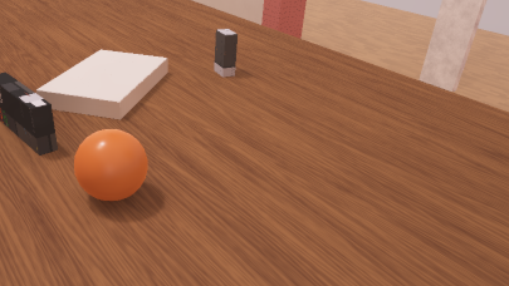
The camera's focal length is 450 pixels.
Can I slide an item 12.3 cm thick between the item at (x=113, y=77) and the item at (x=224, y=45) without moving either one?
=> Nope.
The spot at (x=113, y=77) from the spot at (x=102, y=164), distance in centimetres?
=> 28.2 cm.
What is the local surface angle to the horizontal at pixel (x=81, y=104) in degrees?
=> 90°.
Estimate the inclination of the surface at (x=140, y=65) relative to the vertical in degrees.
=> 90°.
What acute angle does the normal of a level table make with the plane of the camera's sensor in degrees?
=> 28°.
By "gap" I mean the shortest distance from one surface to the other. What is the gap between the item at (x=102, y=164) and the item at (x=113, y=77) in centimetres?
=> 13.2 cm.
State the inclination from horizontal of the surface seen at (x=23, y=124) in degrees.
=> 90°.
